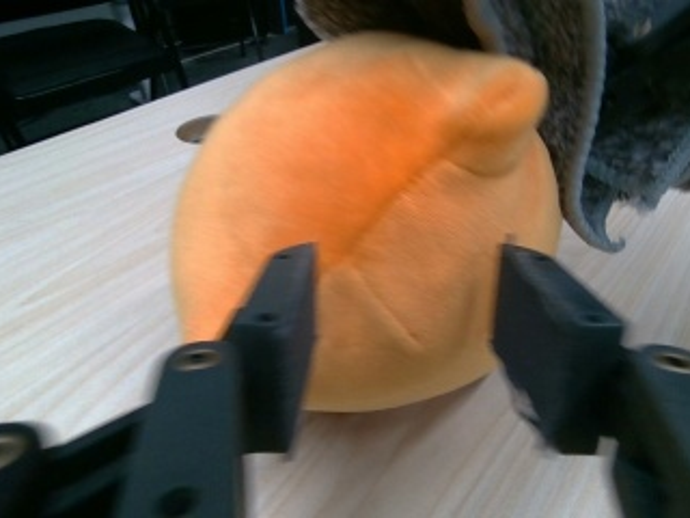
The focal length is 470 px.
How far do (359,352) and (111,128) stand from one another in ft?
1.128

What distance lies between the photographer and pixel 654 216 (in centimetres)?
25.8

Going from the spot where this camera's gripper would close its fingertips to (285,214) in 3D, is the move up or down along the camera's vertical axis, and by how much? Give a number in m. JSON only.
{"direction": "up", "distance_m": 0.018}

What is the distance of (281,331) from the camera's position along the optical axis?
71 millimetres

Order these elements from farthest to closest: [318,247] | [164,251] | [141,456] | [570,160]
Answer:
[164,251], [570,160], [318,247], [141,456]

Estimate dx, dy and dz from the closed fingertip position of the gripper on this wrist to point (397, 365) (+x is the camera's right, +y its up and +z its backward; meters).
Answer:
(-0.002, -0.019, -0.004)

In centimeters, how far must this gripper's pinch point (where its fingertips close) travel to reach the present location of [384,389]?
2.8

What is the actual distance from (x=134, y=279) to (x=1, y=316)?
0.192 ft

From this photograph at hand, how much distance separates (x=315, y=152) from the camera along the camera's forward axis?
117 millimetres

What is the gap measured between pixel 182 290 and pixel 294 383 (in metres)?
0.045

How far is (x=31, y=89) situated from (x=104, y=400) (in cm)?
109.8

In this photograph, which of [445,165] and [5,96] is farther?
[5,96]

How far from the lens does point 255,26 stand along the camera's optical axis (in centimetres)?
209.6

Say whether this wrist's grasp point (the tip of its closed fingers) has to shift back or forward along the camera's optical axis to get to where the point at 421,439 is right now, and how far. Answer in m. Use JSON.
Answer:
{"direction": "forward", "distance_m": 0.053}

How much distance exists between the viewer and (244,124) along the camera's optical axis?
12.7 centimetres

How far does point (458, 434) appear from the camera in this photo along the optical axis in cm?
16.6

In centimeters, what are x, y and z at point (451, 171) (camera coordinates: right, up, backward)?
(2.6, 2.1, -11.3)

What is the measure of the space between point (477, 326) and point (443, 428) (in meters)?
0.077

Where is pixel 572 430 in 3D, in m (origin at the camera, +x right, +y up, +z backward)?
(0.039, -0.029, -0.077)

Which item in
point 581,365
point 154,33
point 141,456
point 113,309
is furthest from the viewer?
point 154,33

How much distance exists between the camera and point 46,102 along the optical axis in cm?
104.9

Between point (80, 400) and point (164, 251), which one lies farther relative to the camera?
point (164, 251)

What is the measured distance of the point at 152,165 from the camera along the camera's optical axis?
32.3 centimetres

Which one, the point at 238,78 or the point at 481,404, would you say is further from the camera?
the point at 238,78

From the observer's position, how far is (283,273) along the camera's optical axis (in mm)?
87

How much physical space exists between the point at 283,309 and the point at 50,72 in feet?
4.064

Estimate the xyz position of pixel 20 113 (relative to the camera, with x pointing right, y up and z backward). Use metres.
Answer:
(-0.700, 0.315, -1.039)
